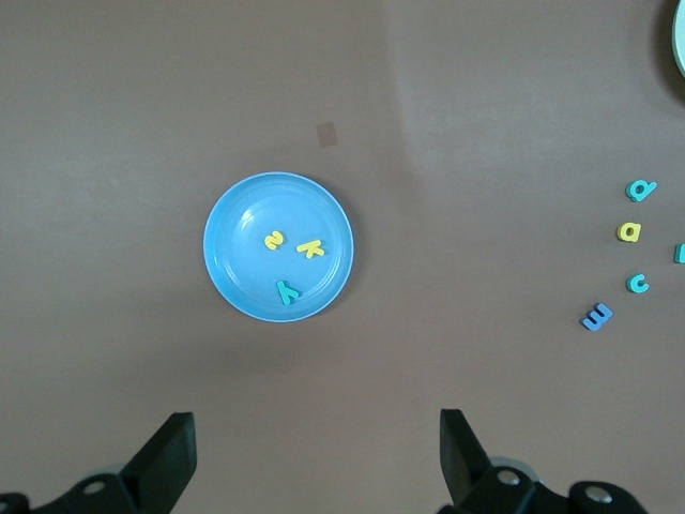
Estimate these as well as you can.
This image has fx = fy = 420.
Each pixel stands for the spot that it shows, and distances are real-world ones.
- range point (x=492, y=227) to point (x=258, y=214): 12.4 inches
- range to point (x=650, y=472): 23.4 inches
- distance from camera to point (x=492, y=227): 21.8 inches
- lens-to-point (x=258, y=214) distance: 21.9 inches
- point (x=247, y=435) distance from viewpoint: 24.0 inches
